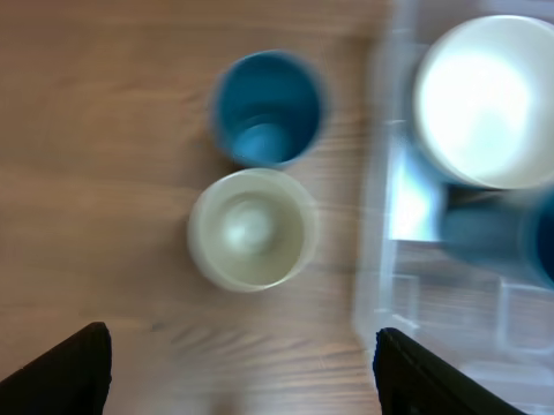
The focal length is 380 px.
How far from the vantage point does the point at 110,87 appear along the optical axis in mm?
446

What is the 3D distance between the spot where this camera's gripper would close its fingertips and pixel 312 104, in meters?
0.262

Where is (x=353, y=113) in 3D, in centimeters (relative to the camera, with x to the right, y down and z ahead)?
(9.2, -11.4, 46.4)

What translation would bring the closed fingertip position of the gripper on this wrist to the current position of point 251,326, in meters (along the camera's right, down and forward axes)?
(-0.023, 0.107, 0.348)

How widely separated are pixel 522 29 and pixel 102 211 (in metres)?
0.486

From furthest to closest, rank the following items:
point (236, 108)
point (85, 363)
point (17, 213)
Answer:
point (17, 213)
point (236, 108)
point (85, 363)

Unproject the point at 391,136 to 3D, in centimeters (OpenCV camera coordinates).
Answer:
(13.7, -8.6, 46.4)

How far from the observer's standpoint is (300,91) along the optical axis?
0.337 m

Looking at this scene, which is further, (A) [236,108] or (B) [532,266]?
(A) [236,108]

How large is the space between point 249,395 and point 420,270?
0.251m

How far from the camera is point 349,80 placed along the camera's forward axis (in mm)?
466

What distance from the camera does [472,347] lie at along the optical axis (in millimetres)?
458

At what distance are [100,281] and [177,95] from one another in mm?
245

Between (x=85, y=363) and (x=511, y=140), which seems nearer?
(x=85, y=363)

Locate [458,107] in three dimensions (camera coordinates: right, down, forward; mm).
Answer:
(201, -111, 432)

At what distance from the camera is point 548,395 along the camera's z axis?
46.0 centimetres

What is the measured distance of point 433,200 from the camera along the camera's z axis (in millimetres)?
460

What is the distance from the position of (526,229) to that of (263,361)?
0.984ft

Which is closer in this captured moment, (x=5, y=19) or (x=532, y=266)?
(x=532, y=266)

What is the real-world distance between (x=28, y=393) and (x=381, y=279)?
43.3 centimetres

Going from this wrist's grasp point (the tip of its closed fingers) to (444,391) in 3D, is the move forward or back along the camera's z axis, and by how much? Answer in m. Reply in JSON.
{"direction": "back", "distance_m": 0.028}

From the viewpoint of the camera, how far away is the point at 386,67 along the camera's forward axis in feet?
1.539

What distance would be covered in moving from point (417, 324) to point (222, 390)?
24.3 cm

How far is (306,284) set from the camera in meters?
0.449

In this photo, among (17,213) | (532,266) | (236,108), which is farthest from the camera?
(17,213)

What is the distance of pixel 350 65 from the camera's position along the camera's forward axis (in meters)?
0.467

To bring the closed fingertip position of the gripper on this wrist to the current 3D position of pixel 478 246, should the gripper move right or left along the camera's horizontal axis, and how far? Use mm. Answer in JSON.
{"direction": "right", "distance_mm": 199}
